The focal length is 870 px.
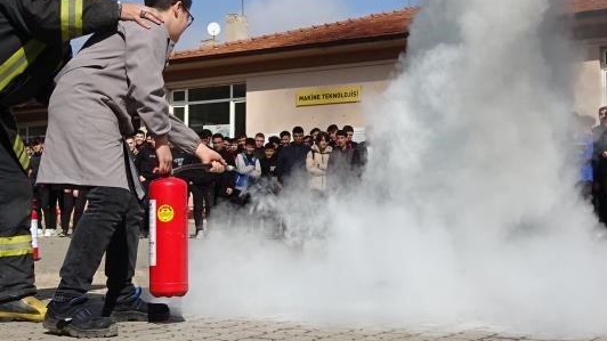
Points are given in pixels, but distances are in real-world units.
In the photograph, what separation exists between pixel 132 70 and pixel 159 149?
480 mm

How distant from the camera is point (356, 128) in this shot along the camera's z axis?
21.1m

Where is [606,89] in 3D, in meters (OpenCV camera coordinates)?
(5.64, -1.51, 16.28)

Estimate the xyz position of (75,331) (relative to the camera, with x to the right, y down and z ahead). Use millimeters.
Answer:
(-1249, 883, 4750)

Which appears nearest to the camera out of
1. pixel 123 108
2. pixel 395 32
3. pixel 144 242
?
pixel 123 108

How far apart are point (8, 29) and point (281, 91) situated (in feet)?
59.4

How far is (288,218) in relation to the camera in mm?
9577

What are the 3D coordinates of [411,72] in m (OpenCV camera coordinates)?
(0.93, -0.85, 7.52)

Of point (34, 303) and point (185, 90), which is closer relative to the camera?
point (34, 303)

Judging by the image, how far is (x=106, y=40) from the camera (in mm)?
5084

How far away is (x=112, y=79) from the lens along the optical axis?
506 cm

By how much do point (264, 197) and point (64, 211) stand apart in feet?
17.9

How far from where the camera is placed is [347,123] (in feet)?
71.0

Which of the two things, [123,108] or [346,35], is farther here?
[346,35]

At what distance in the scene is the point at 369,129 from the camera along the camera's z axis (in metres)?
8.89

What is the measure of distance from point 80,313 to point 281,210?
19.9 feet

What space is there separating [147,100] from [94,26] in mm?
505

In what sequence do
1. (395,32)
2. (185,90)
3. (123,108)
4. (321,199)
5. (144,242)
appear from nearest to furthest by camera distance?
(123,108)
(321,199)
(144,242)
(395,32)
(185,90)

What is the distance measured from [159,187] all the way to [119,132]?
1.33 feet

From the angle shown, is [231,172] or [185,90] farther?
[185,90]

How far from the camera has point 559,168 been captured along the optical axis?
7.11 meters

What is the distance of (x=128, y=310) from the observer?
216 inches

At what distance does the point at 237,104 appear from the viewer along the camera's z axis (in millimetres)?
24208
